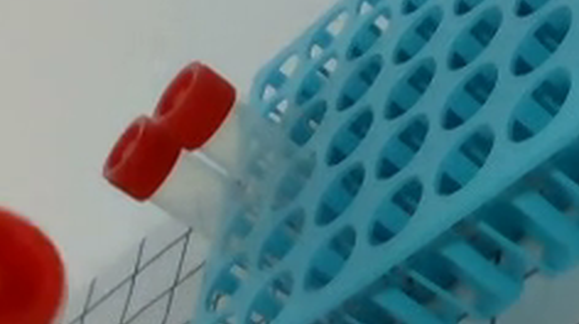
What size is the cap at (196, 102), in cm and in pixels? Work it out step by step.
Real size: about 2.8 cm
Opposite edges: (167, 133), (222, 77)
Apparent size = sqrt((222 - 167)^2 + (133 - 77)^2) = 78 px
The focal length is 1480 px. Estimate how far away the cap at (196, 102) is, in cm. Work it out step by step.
Distance from the camera = focal length * real size / apparent size = 1480 * 2.8 / 78 = 53.1 cm
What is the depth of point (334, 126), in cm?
54.3
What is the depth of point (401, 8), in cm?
56.4
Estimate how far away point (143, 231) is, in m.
0.787
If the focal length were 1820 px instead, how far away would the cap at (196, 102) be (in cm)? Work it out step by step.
Distance from the camera = focal length * real size / apparent size = 1820 * 2.8 / 78 = 65.3 cm
